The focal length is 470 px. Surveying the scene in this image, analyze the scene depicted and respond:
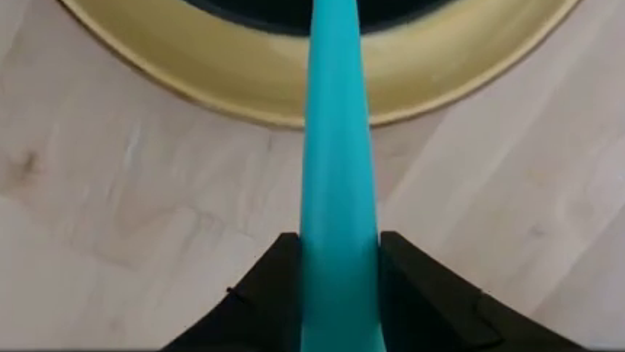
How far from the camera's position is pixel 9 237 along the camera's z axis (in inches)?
8.33

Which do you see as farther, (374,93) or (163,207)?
(163,207)

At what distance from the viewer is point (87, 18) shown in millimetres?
170

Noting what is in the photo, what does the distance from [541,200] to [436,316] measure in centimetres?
24.0

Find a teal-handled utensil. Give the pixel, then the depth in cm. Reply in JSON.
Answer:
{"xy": [337, 98], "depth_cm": 11.0}

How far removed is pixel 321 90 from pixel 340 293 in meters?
0.047

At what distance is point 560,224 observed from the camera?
0.952 feet

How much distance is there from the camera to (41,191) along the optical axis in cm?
20.7

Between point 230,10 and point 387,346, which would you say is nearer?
point 387,346

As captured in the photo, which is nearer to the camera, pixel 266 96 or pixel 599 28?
pixel 266 96

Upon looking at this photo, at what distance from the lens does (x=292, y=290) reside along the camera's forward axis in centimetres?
7.6

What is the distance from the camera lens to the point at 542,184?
0.901 ft

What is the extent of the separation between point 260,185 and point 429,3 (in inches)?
4.48

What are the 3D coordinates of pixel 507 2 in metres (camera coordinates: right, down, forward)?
(0.085, -0.076, 0.208)

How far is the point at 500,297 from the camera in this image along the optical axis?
0.301 m

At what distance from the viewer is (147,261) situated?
23.3 cm

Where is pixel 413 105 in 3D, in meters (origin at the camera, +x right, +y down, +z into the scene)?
(0.045, -0.031, 0.211)

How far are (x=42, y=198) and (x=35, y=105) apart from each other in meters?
0.044
